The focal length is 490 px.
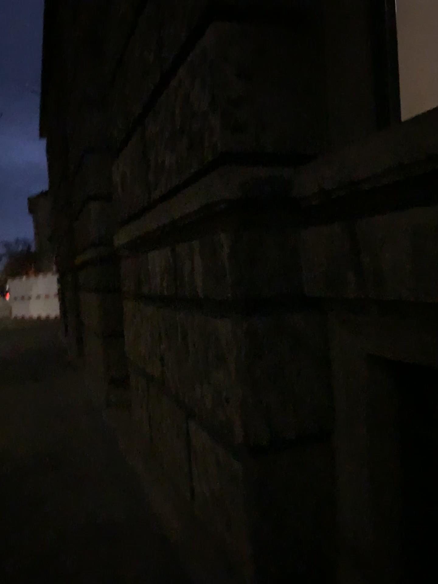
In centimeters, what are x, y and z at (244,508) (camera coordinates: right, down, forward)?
(9, 81, 176)

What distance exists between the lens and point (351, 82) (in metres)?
1.78

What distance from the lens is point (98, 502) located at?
3.07 m

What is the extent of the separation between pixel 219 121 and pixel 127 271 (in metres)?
2.04

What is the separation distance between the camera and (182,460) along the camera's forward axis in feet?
7.94

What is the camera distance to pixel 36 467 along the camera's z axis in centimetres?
366

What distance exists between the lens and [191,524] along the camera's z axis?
95.1 inches

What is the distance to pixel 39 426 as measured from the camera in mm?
4730

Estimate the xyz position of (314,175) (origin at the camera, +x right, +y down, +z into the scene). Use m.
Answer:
(0.32, -0.36, 1.62)

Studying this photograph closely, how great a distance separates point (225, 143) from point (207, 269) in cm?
50

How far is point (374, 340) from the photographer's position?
1542mm

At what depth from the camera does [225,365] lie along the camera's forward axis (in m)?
1.74

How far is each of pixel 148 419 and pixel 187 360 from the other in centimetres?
110

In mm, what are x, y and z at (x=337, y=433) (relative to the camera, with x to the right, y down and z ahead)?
(440, 544, 1795)

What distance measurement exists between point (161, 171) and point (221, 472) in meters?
1.39

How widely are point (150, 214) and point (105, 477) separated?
2024mm

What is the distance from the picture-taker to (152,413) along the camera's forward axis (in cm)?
296
